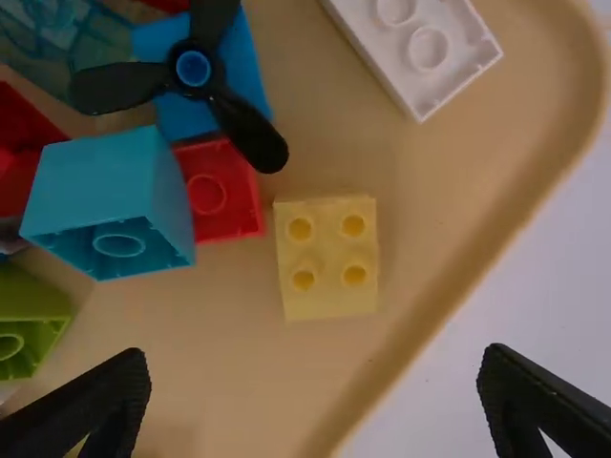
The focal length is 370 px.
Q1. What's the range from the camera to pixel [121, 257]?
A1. 11.1 cm

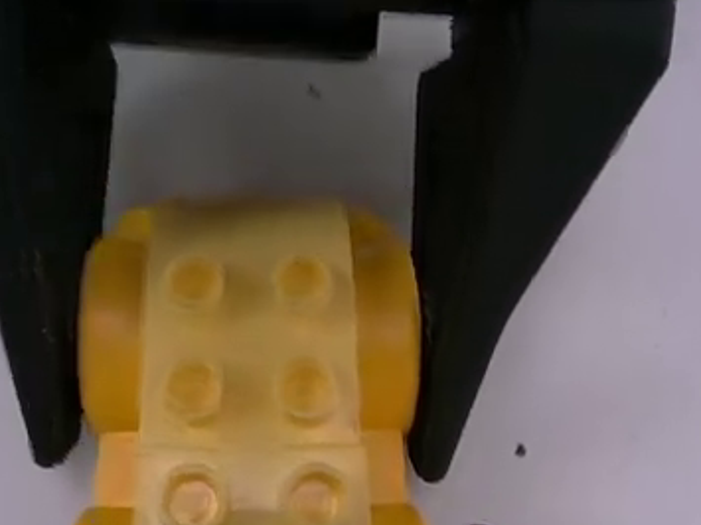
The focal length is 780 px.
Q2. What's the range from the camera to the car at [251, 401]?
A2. 10.9 cm

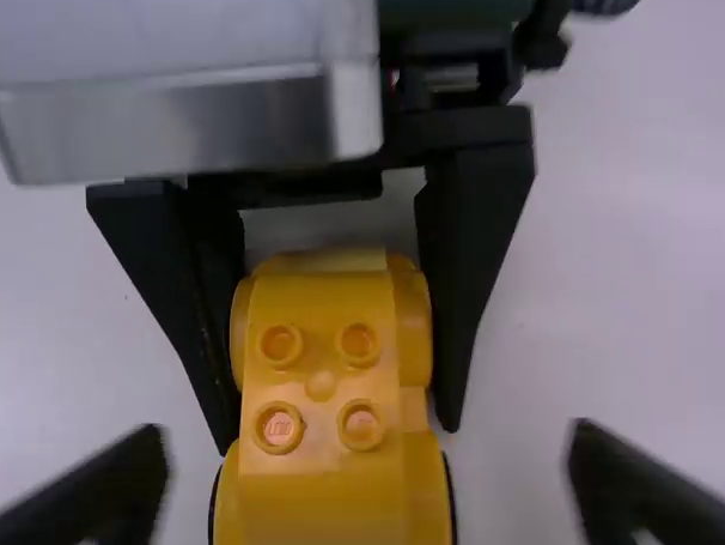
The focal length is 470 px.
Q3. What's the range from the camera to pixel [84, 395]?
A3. 15.4 cm

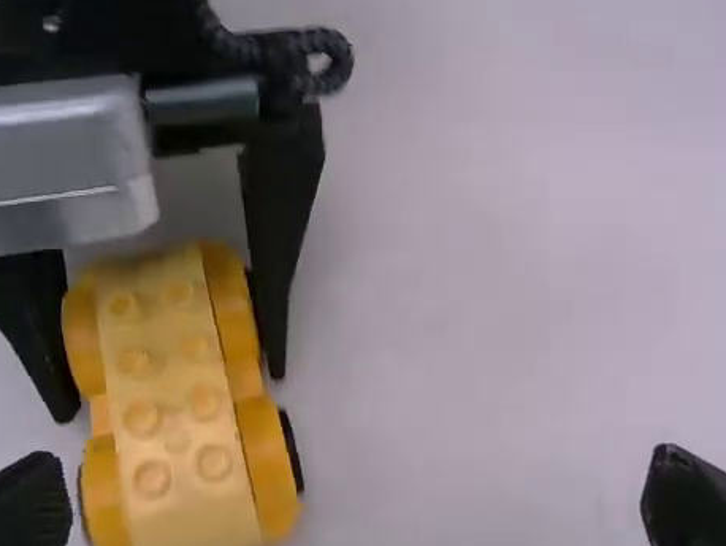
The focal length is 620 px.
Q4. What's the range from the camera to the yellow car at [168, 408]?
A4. 16.4 cm

